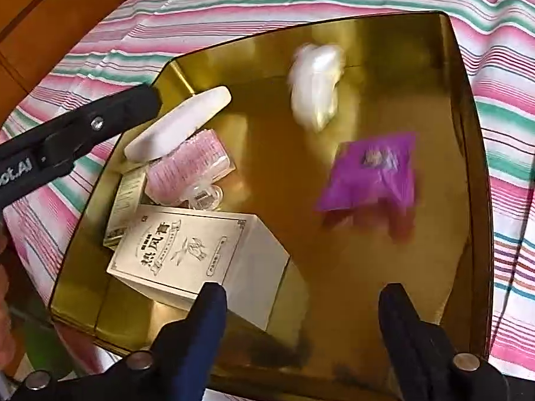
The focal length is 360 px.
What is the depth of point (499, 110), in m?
0.240
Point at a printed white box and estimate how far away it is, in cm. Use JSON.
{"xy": [197, 260], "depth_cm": 18.3}
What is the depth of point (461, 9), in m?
0.326
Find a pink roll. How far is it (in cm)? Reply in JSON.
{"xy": [191, 163], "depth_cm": 26.6}
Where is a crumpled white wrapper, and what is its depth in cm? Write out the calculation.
Location: (318, 83)
Endpoints: (288, 82), (337, 90)
Size in pixels = √((337 − 288)² + (90 − 82)²) = 50 px
Physical size ≈ 3.9 cm
Distance from the camera = focal length × physical size / size in pixels = 360 × 3.9 / 50 = 28.1 cm
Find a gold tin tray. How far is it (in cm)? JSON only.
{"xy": [356, 290], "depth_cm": 21.1}
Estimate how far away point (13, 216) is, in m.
0.396
